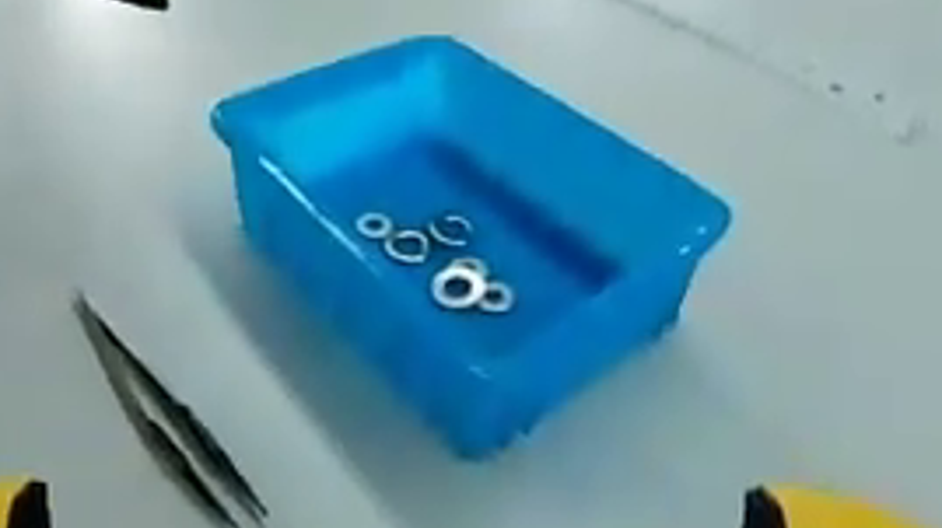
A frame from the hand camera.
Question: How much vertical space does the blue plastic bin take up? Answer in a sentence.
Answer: It's 0.055 m tall.

